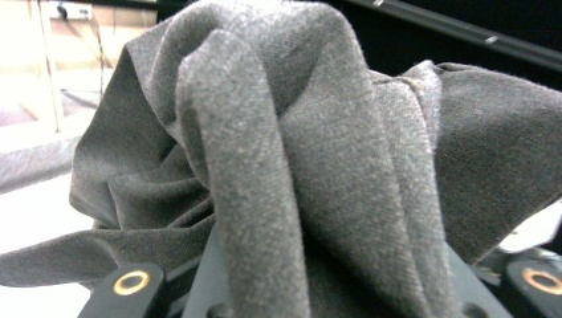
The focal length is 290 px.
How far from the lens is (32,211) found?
1.311ft

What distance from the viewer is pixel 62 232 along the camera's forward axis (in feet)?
1.223

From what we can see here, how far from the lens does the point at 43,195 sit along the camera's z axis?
0.431 meters

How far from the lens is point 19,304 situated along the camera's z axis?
29.8 centimetres

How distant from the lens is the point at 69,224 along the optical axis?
38.6 centimetres

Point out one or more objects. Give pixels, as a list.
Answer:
- cloth (285, 164)

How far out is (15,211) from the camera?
39.5cm

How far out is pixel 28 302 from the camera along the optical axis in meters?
0.301
